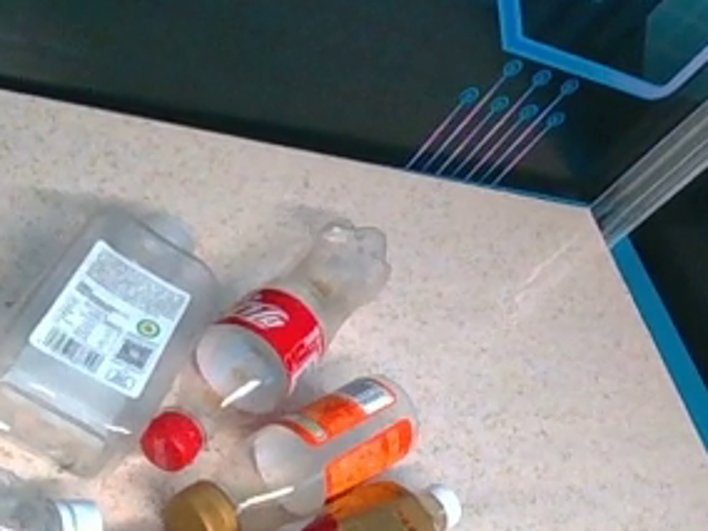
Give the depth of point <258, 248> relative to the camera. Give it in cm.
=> About 70 cm.
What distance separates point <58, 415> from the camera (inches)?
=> About 20 in.
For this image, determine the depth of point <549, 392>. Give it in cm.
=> About 79 cm.
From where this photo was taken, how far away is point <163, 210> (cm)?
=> About 68 cm.
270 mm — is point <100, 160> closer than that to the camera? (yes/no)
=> No.
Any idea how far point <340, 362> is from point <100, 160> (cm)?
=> About 21 cm.
